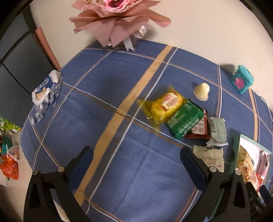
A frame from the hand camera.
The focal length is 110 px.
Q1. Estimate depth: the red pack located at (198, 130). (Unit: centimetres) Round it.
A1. roughly 19 centimetres

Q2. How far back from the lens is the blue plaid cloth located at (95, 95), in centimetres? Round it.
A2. roughly 27 centimetres

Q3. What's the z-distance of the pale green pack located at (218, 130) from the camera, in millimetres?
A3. roughly 178 millimetres

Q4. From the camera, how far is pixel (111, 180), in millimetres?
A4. roughly 181 millimetres

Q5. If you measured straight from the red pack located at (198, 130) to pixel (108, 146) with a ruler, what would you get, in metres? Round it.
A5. roughly 0.19 metres

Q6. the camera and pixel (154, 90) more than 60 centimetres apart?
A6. no

